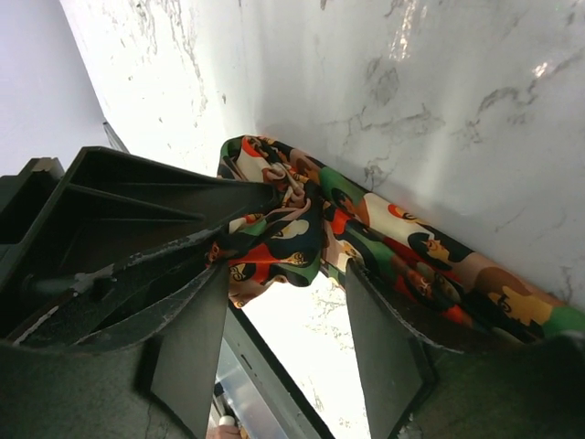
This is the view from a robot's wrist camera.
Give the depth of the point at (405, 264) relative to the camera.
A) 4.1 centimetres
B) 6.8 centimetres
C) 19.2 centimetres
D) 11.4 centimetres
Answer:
D) 11.4 centimetres
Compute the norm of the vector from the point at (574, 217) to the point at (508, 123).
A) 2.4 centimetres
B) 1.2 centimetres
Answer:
A) 2.4 centimetres
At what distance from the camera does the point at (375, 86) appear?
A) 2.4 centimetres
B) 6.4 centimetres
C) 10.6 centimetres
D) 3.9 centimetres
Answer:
C) 10.6 centimetres
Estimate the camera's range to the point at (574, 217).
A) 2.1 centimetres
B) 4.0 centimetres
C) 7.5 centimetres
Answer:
C) 7.5 centimetres
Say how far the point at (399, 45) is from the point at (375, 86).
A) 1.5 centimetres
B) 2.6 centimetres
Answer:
A) 1.5 centimetres
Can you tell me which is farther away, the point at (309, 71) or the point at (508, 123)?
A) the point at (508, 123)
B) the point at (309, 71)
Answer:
B) the point at (309, 71)
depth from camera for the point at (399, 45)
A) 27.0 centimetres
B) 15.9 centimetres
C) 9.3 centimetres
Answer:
C) 9.3 centimetres
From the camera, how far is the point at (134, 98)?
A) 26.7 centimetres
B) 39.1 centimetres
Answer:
B) 39.1 centimetres
